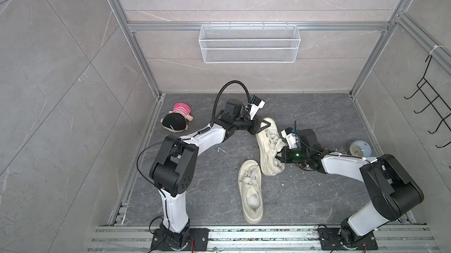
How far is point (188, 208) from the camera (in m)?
0.823
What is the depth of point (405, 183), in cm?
47.5
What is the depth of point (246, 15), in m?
0.913
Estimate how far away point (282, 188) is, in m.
0.878
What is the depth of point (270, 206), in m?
0.832
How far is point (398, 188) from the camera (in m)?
0.478
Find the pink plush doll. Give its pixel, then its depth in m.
(177, 119), 1.001 m
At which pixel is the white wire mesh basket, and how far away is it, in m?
(215, 47), 0.956 m
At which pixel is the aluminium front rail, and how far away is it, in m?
(113, 246), 0.744 m
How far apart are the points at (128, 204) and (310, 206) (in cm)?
74.0
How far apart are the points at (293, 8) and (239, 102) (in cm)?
49.1
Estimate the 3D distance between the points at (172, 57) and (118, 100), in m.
0.340
